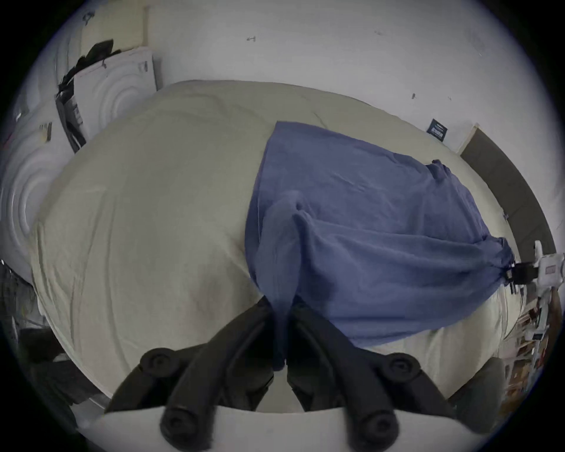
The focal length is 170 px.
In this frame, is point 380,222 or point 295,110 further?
point 295,110

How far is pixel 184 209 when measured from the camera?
171 mm

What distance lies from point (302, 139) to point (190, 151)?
0.619 feet

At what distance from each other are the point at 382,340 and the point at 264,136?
0.34 metres

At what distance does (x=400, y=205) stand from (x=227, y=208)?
254mm

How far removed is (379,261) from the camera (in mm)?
166

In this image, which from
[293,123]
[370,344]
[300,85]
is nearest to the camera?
[370,344]

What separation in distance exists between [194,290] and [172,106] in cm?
53.7

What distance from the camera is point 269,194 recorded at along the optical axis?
0.637 feet

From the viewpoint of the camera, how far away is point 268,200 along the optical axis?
0.19m

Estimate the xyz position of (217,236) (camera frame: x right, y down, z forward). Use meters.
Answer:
(-0.067, 0.010, 0.160)

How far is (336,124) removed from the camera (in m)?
0.34

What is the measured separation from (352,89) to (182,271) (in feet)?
3.59

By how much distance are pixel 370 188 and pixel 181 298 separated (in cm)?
27.7

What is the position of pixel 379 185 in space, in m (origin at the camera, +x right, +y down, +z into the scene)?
(0.156, -0.066, 0.235)

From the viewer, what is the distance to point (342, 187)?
0.22 meters

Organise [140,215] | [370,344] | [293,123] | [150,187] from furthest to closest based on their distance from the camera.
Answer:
[293,123]
[150,187]
[140,215]
[370,344]

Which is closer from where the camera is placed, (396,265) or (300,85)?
(396,265)

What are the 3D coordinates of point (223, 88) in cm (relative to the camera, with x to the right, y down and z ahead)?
(-23.1, -53.3, 47.2)

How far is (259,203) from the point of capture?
18.6cm

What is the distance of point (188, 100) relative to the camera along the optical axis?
1.237 feet

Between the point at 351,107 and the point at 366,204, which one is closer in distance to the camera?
the point at 366,204

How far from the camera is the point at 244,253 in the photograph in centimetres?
15.6
